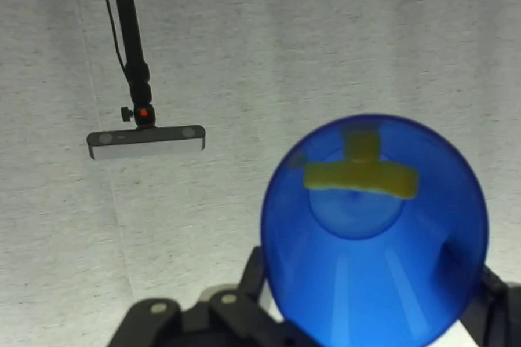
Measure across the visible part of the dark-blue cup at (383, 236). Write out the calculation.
True size ≈ 6.9 cm
Endpoints: (261, 236), (487, 236)
Apparent size = 487 - 261 = 226 px
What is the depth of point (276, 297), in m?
0.132
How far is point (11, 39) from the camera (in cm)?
99.8
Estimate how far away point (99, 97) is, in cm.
105.8
